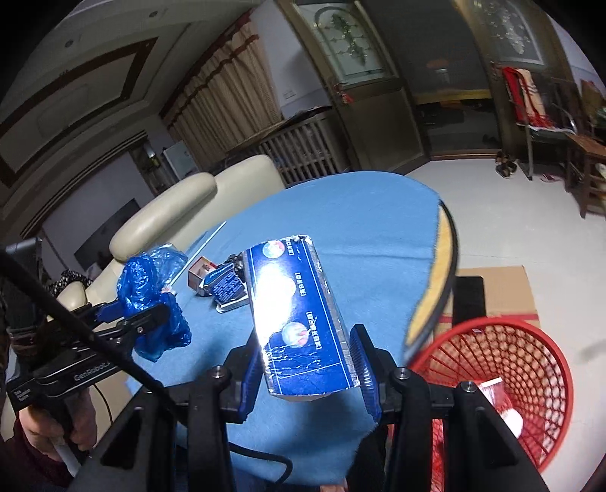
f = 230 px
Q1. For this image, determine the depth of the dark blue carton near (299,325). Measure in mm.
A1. about 102 mm

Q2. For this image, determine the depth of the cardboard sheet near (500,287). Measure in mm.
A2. about 358 mm

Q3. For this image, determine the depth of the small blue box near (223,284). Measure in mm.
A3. about 381 mm

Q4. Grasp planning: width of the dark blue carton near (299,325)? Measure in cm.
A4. about 3.9 cm

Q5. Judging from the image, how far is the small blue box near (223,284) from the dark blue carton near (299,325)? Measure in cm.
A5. about 31.3 cm

